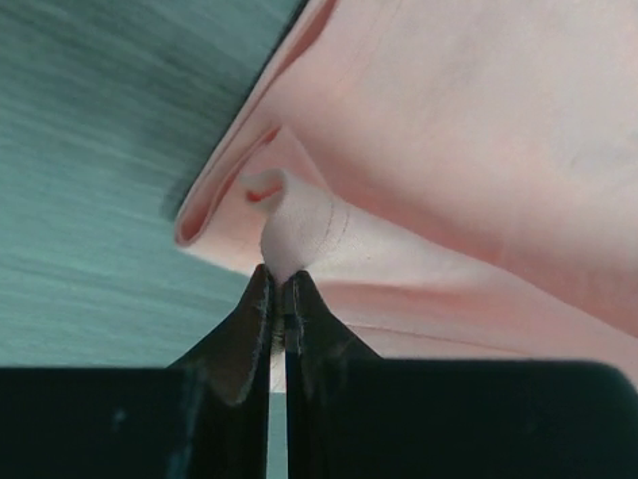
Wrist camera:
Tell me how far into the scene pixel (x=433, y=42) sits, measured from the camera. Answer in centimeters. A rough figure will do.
Approximately 18 cm.
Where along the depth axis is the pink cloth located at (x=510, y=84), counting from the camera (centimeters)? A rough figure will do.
Approximately 21 cm.
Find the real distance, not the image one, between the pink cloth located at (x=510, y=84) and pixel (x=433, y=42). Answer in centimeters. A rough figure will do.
Approximately 5 cm.
